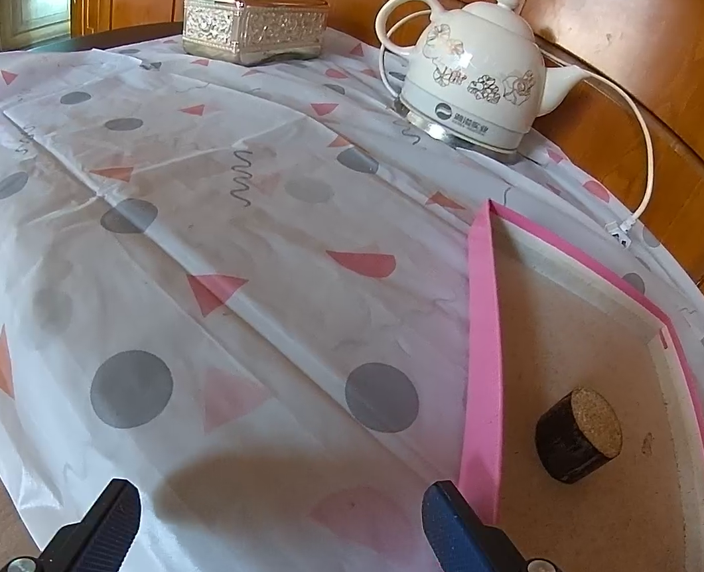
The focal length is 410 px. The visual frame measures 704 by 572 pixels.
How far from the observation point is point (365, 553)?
10.7 centimetres

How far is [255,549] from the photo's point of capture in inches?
3.88

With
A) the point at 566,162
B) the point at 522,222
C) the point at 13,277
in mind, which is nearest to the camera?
the point at 13,277

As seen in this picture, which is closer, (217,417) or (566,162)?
(217,417)

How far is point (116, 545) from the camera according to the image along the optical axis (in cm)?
7.1

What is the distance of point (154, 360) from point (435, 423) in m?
0.109

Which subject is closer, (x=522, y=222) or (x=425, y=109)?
(x=522, y=222)

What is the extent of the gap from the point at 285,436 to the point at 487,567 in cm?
8.0

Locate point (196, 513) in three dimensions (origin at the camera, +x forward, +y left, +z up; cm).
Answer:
(10.1, 4.5, -6.7)

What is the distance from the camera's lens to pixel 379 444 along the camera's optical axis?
136 millimetres

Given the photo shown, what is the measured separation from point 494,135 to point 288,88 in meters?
0.213

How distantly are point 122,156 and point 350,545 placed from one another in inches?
9.94

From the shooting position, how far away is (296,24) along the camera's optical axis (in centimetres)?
46.2

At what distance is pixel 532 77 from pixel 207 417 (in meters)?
0.421

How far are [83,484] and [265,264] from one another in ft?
0.397

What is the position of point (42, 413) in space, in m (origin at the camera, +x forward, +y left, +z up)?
(0.113, 0.114, -0.043)

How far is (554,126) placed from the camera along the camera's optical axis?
464 millimetres

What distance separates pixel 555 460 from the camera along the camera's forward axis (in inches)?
5.71

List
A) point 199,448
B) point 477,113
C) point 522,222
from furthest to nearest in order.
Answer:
point 477,113, point 522,222, point 199,448

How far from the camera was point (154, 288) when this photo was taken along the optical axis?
6.07 inches

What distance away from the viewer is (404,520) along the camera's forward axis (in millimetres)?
118

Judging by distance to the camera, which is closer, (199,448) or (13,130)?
(199,448)

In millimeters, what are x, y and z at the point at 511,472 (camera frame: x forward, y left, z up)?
(143, -67, -70)
